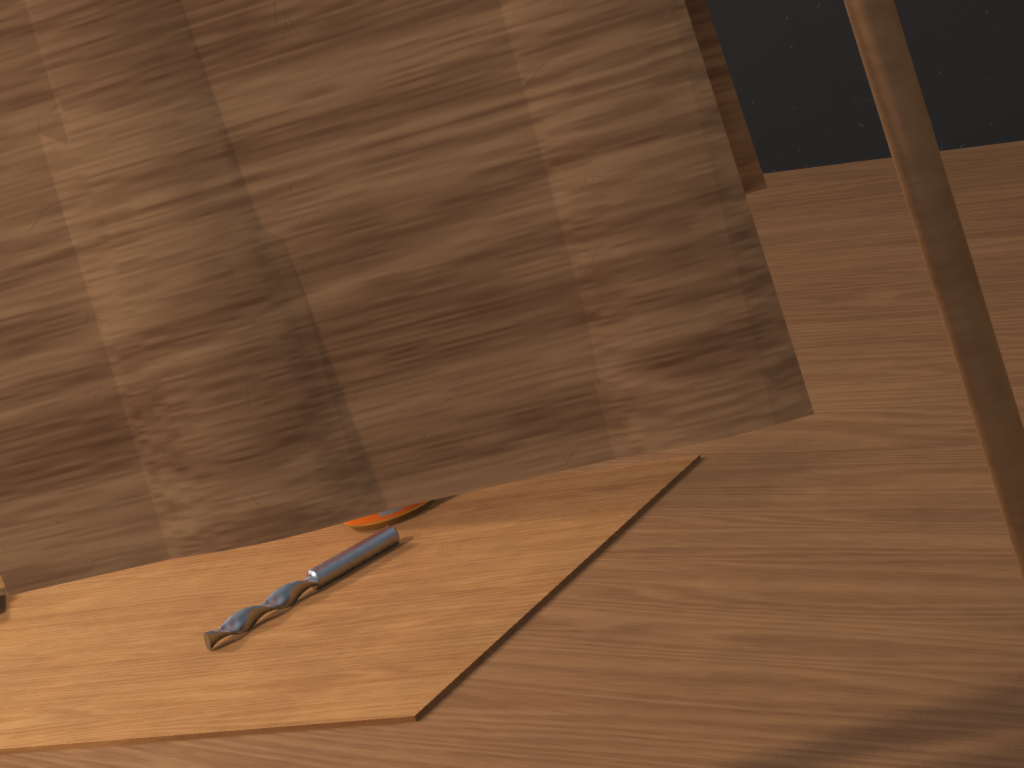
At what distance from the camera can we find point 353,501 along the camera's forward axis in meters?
0.81

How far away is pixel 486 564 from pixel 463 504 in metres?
0.11

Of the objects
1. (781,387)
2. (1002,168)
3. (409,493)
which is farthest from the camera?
(1002,168)

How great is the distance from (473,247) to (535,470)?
0.07m

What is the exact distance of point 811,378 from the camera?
4.273ft

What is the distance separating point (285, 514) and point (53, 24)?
0.542 feet

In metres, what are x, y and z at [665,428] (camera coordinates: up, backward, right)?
(-0.013, -0.763, 0.045)

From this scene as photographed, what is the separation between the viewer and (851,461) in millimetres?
1159

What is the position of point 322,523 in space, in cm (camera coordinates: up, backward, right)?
(-4.3, -80.9, -5.9)

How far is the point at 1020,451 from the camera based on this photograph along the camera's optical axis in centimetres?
74.7

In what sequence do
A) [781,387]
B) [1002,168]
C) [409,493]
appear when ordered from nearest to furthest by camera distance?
[781,387] → [409,493] → [1002,168]

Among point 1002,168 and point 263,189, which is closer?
point 263,189

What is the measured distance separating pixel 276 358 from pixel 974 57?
3.097 ft

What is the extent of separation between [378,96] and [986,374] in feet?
0.63

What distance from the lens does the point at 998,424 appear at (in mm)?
744

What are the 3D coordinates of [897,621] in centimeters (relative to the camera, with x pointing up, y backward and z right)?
(-8.8, -96.5, 14.3)

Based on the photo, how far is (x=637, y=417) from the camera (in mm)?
766

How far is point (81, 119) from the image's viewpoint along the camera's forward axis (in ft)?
2.60

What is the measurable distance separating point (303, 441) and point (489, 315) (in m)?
0.07

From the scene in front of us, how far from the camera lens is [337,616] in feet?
3.89

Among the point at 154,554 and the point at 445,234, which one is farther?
the point at 154,554

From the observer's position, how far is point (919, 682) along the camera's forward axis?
906 mm
